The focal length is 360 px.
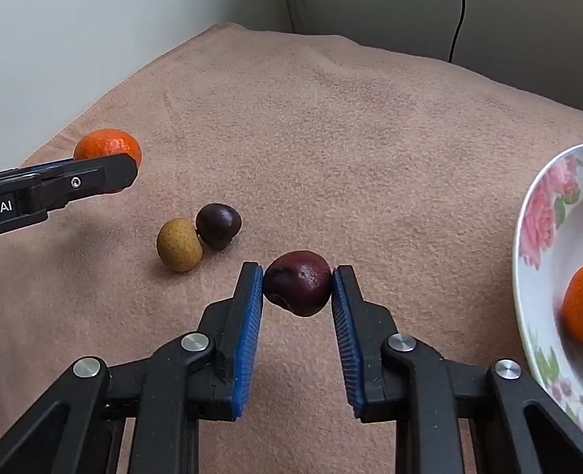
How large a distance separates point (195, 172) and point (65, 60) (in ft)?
0.643

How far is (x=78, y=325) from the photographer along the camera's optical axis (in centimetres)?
17.5

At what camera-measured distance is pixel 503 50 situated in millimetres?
309

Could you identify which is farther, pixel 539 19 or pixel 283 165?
pixel 539 19

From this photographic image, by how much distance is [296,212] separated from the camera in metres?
0.198

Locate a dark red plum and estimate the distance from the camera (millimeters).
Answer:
(298,282), 114 millimeters

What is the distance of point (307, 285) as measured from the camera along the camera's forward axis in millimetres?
114

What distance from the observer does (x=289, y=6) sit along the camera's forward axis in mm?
458

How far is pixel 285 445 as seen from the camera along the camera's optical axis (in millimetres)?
128

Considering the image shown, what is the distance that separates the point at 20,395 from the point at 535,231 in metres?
0.284

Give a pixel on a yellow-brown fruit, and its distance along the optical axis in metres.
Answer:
(179, 245), 0.177 metres

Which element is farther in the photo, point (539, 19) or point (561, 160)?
point (539, 19)

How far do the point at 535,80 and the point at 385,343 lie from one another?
395 mm

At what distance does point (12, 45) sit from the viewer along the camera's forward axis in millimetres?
208

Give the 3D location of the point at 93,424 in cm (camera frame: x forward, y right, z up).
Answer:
(5.6, -3.8, -3.9)

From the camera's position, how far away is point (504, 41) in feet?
0.983

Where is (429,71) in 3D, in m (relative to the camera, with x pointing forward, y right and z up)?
(0.247, 0.111, 0.129)

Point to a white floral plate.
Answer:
(551,225)

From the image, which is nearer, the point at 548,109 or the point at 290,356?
the point at 290,356

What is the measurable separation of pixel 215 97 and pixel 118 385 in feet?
0.866
